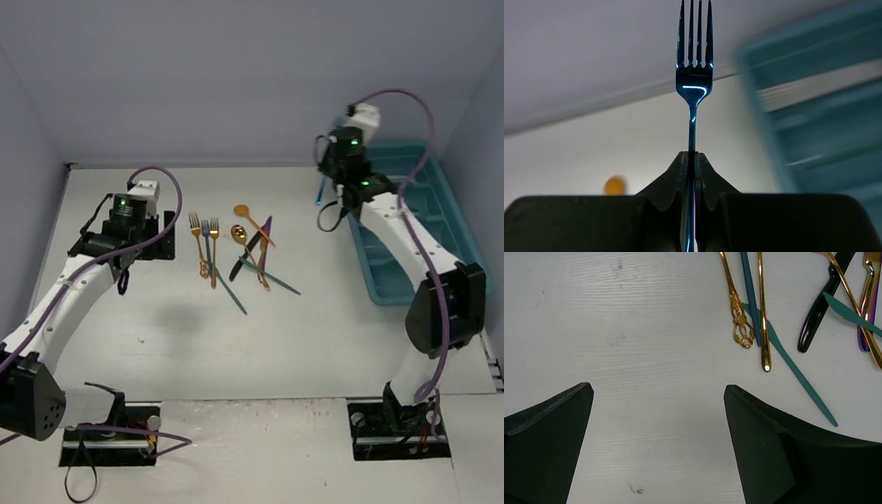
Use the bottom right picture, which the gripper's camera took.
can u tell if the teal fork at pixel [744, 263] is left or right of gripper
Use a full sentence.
The teal fork at pixel [744, 263] is positioned to the gripper's right.
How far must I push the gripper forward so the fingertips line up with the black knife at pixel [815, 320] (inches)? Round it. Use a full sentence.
The approach-axis offset between the TCP and the black knife at pixel [815, 320] is 6 inches.
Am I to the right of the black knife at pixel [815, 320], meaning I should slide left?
nope
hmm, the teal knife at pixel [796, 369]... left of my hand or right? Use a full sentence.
With respect to the fingers, the teal knife at pixel [796, 369] is located on the right.
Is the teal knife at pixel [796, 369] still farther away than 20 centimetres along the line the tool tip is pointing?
nope
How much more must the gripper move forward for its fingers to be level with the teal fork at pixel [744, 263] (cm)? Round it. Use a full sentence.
Counting only the direction the gripper points, the teal fork at pixel [744, 263] is ahead of the jaw tips by 19 centimetres.
